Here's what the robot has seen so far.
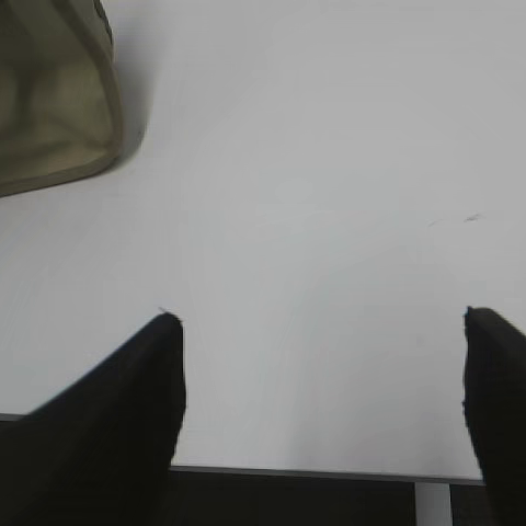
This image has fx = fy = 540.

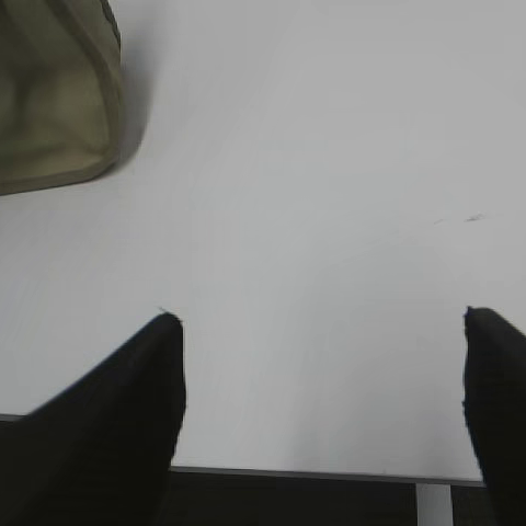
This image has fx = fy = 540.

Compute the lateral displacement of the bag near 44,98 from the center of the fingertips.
214 mm to the left

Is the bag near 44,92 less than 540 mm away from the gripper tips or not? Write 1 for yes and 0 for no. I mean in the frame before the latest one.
1

